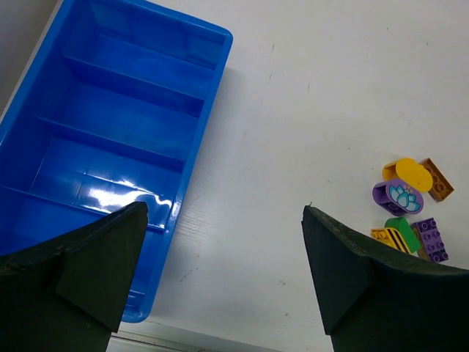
If the gripper moves left in the camera's view, relative to the purple lego at (393, 194) is it heading away from it or toward it?
Away from it

Which vertical edge of the picture, left or right, is nearest to the purple lego at (393, 194)?
Right

